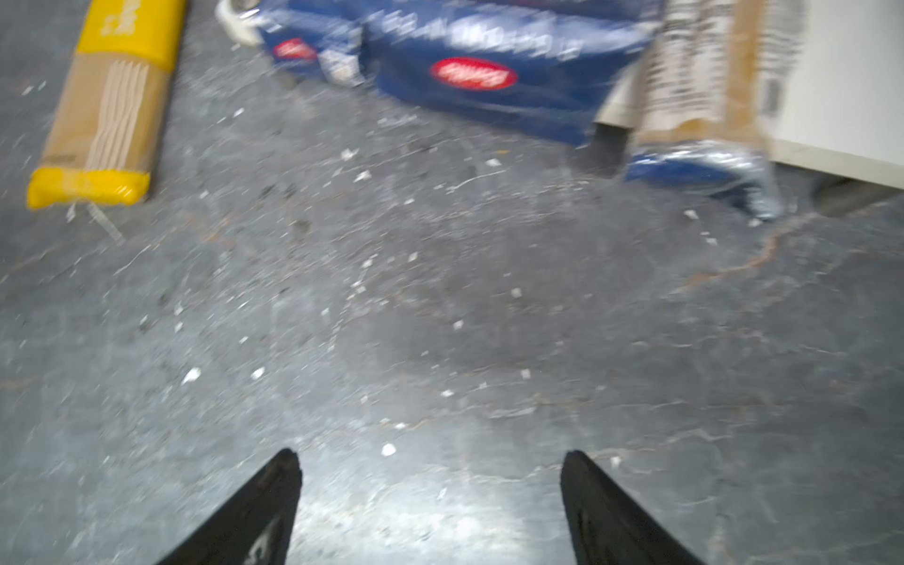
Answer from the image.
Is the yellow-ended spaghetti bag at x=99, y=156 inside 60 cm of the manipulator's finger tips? yes
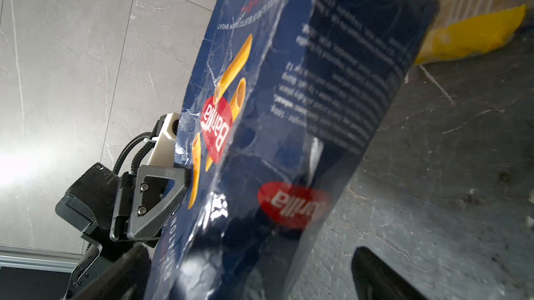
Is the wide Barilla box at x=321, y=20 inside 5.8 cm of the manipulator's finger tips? no
